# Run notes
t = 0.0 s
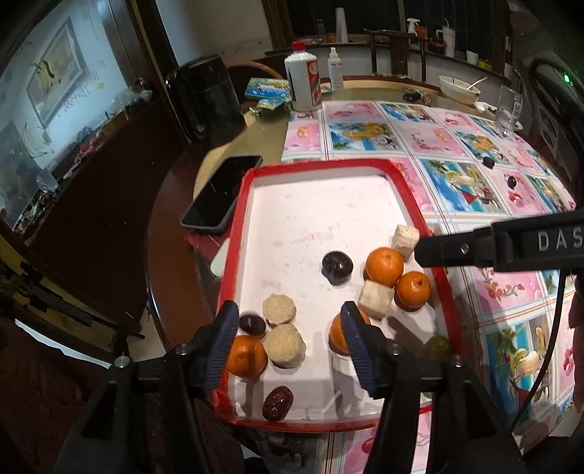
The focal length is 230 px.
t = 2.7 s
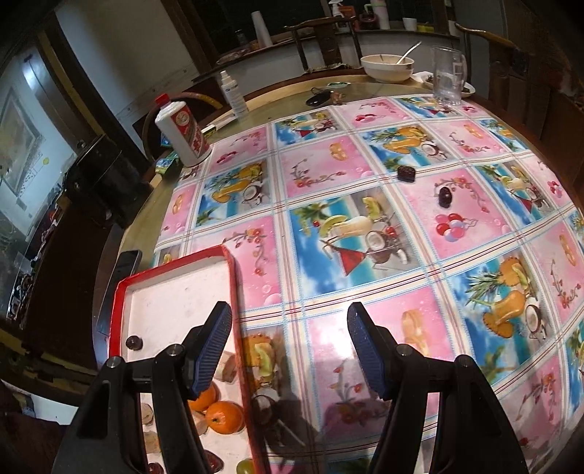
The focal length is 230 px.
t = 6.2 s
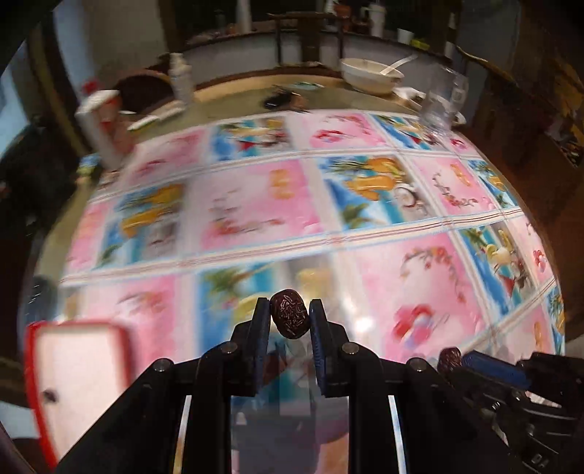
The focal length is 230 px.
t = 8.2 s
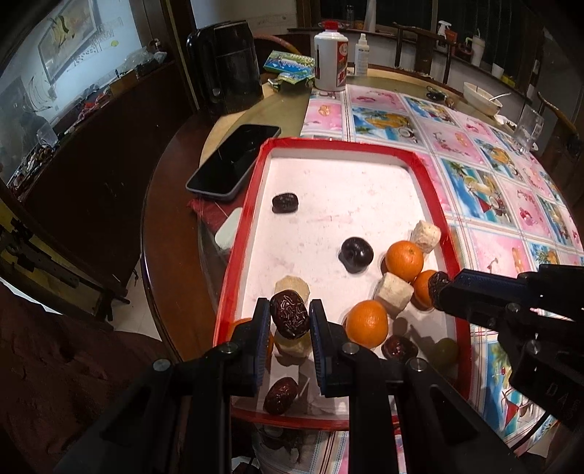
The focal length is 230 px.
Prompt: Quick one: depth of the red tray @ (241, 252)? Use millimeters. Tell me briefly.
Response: Maybe 197 millimeters.

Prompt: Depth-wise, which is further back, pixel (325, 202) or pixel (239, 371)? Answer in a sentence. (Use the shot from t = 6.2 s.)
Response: The farther one is pixel (325, 202).

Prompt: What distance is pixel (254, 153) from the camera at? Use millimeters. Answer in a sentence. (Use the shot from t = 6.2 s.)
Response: It's roughly 294 millimeters from the lens.

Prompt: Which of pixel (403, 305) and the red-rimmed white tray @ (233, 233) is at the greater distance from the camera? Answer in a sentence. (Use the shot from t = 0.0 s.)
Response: That would be the red-rimmed white tray @ (233, 233).

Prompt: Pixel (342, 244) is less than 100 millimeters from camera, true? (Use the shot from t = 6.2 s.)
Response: No.

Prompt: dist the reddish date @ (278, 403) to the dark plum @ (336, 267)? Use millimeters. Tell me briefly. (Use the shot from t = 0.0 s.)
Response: Close to 127 millimeters.

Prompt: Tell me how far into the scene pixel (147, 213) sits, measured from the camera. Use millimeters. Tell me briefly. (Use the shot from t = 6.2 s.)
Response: 244 millimeters.

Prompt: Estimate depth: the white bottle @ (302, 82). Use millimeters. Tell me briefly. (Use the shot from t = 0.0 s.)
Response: 414 millimeters or so.

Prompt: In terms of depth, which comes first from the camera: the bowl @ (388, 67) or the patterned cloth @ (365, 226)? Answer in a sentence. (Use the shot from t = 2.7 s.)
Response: The patterned cloth is closest.

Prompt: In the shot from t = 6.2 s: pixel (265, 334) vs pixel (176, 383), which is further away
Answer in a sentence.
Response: It would be pixel (265, 334).

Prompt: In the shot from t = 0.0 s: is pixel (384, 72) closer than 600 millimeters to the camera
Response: No.

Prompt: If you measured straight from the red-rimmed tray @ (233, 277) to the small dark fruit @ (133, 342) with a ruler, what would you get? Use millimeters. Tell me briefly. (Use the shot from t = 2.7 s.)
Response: Roughly 173 millimeters in a straight line.

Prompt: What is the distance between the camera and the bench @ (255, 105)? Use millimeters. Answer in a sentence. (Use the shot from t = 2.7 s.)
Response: I'd say 590 millimeters.

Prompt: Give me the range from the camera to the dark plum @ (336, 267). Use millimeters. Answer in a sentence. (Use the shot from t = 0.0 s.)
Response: I'd say 199 millimeters.

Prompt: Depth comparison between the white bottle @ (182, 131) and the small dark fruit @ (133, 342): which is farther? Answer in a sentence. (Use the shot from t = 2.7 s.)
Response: It would be the white bottle.

